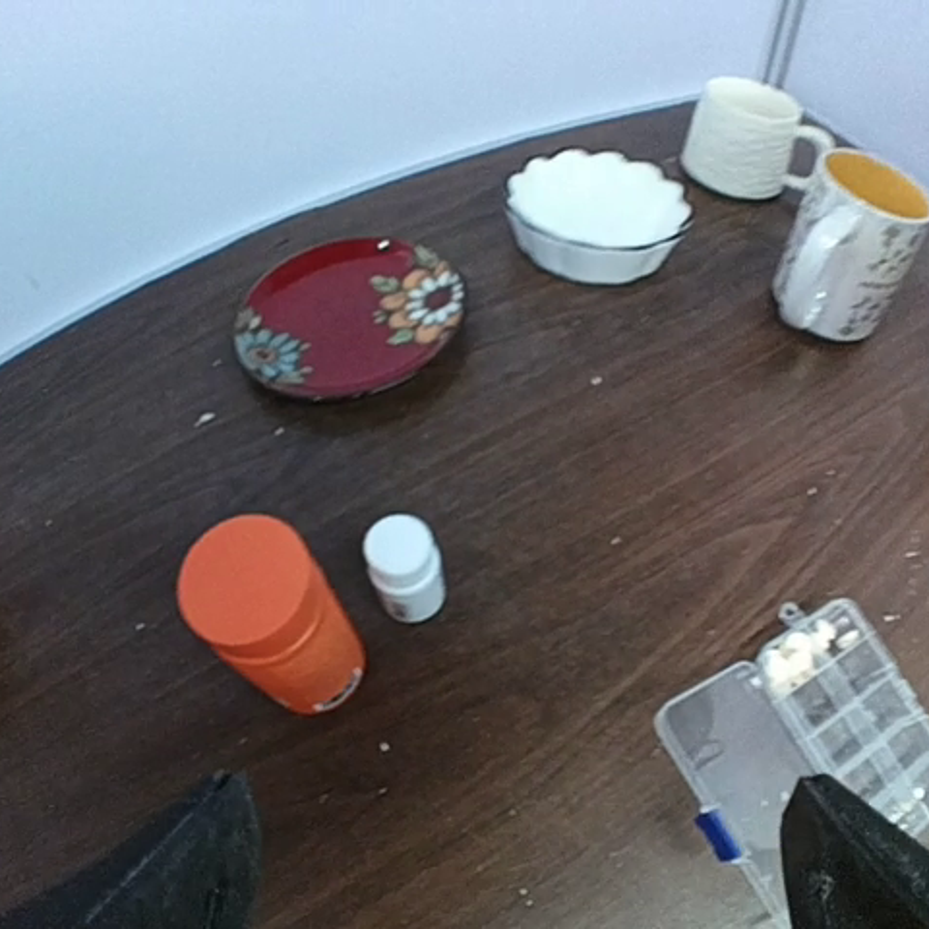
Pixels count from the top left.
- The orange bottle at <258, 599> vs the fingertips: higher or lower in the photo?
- Higher.
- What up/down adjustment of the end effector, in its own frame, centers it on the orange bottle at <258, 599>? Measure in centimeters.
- Down: 3.7 centimetres.
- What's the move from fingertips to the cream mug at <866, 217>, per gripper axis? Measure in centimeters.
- Right: 21.4 centimetres, up: 9.7 centimetres, forward: 32.0 centimetres.
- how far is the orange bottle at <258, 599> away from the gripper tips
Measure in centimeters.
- 15.0 centimetres.
